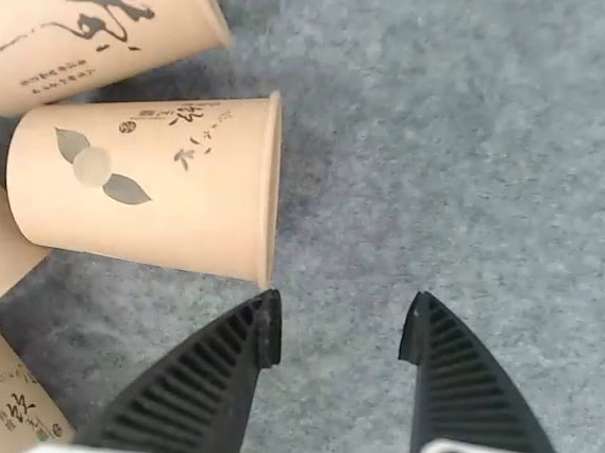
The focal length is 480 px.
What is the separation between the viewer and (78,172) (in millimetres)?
157

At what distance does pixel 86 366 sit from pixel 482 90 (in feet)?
0.741

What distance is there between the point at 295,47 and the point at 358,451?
0.661ft

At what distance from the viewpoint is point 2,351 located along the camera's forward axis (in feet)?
0.602

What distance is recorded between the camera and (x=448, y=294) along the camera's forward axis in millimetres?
241

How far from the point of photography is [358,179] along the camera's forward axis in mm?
228

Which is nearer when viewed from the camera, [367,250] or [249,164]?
[249,164]

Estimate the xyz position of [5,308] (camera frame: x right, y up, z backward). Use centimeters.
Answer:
(-13.0, -3.6, -21.4)

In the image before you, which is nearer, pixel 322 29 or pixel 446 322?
pixel 446 322

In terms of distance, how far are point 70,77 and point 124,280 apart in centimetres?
9.5

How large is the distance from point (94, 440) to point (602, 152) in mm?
260

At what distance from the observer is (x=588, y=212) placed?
0.809 ft

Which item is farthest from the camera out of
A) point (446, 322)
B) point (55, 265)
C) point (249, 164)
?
point (55, 265)

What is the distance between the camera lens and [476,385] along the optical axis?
3.72 inches

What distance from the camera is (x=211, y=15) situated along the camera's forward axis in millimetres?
150

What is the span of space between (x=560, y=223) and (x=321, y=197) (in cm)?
12.6

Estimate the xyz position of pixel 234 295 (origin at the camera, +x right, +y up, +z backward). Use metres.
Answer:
(-0.032, -0.032, -0.226)

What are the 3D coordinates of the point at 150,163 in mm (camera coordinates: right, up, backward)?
(-48, 20, -152)

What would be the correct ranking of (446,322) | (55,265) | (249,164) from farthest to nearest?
(55,265) > (249,164) > (446,322)

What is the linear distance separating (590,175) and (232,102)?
7.50 inches

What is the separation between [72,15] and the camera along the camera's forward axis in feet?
0.482

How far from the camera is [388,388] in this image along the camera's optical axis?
244 millimetres

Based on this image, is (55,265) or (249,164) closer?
(249,164)
